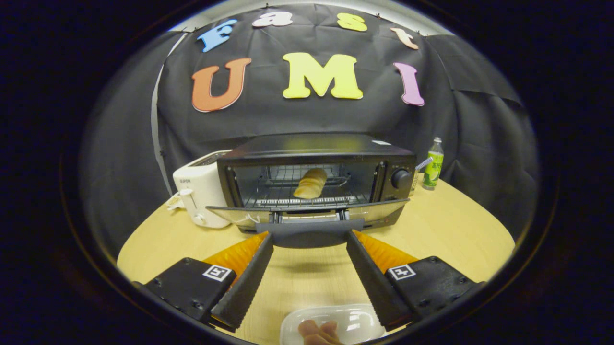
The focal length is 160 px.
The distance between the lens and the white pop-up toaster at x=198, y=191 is 24.4 cm.
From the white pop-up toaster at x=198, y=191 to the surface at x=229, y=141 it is 40.7 cm.
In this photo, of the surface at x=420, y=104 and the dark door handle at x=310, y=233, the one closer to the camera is the dark door handle at x=310, y=233.
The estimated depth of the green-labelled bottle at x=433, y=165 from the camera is 40.5 cm.
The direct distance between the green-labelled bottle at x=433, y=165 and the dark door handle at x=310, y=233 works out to 49.9 cm.
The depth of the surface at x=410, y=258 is 8.1 cm.
